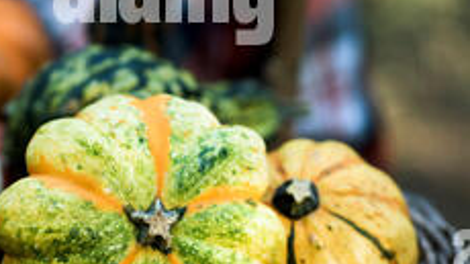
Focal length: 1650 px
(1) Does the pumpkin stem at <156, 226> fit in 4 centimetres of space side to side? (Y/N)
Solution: Y
